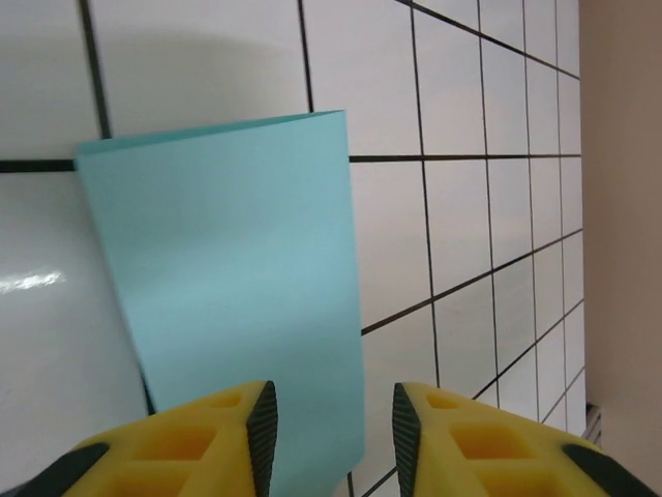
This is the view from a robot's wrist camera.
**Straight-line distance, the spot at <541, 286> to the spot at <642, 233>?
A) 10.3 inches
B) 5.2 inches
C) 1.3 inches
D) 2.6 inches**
A

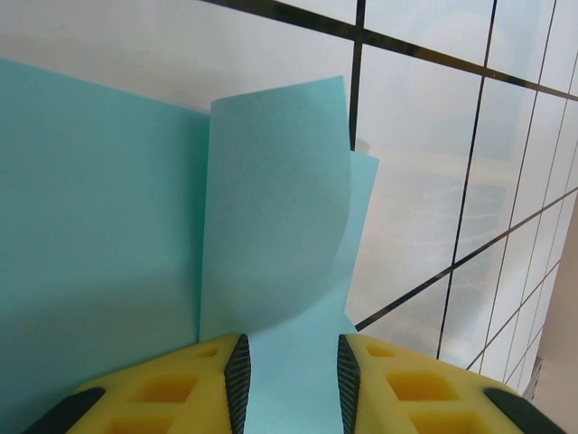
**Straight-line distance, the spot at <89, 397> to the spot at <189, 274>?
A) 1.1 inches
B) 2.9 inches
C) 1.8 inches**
A

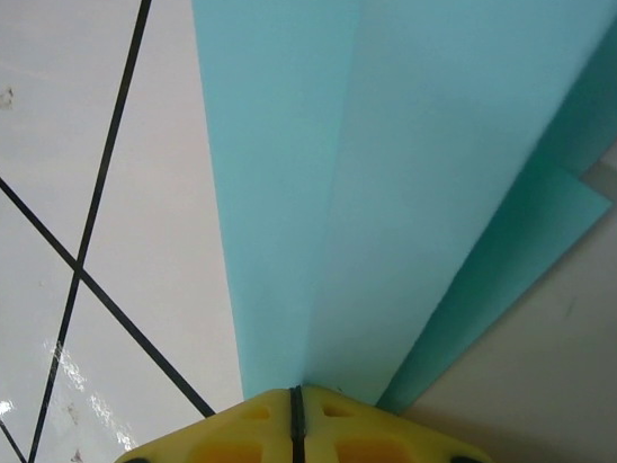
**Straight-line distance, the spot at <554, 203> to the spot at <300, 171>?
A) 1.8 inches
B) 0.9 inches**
A

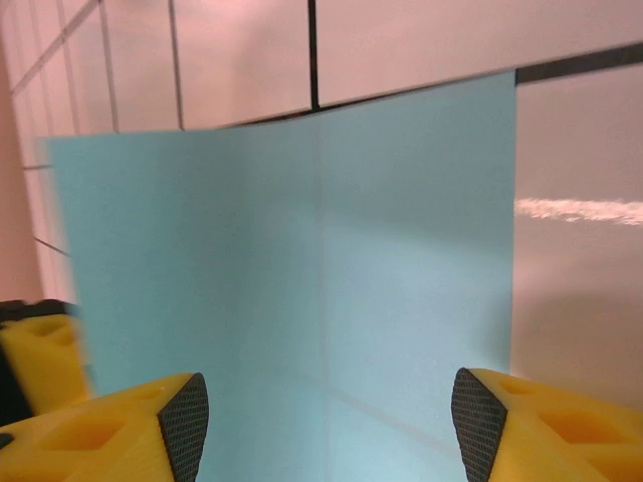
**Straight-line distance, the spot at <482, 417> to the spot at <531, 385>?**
0.5 inches.

